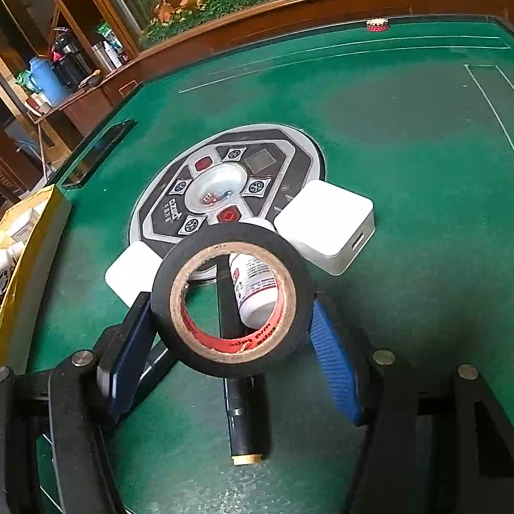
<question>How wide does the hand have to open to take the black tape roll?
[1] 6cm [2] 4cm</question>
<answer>1</answer>
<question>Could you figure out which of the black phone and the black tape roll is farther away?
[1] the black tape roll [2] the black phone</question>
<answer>2</answer>
